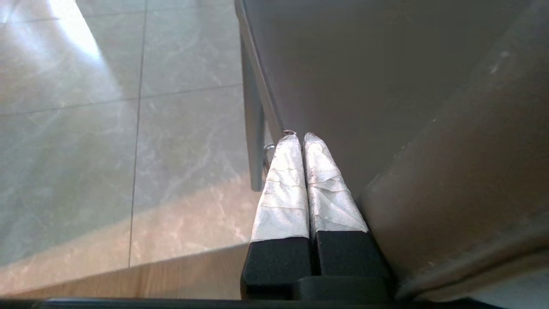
Question: From the camera's point of view, which is nearer: point x=52, y=39 or point x=11, y=178?
(a) point x=52, y=39
(b) point x=11, y=178
Answer: b

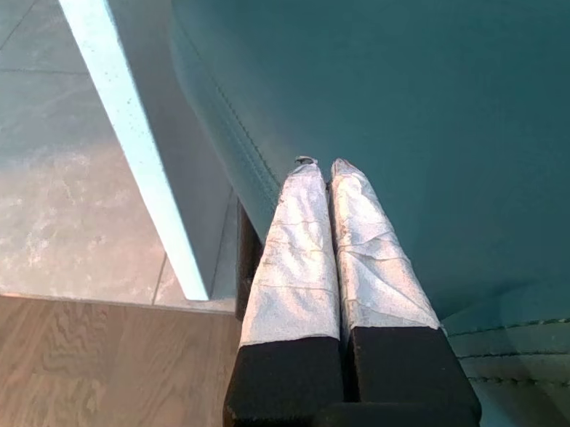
Question: From the camera's point of view, which is nearer: point x=53, y=32 or point x=426, y=330?
(a) point x=53, y=32
(b) point x=426, y=330
Answer: b

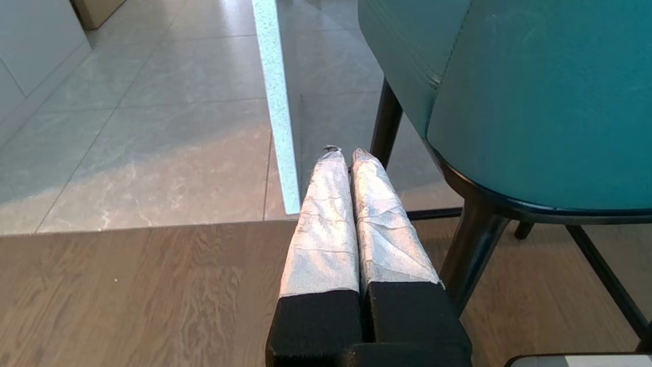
Question: From the camera's point of view, which is nearer: point x=503, y=205 or point x=537, y=116?
(a) point x=503, y=205
(b) point x=537, y=116
Answer: b

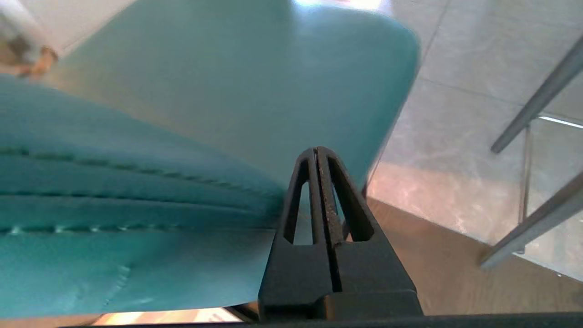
Question: From the camera's point of view, which is nearer: point x=433, y=39 or point x=334, y=17?
(a) point x=433, y=39
(b) point x=334, y=17
Answer: b

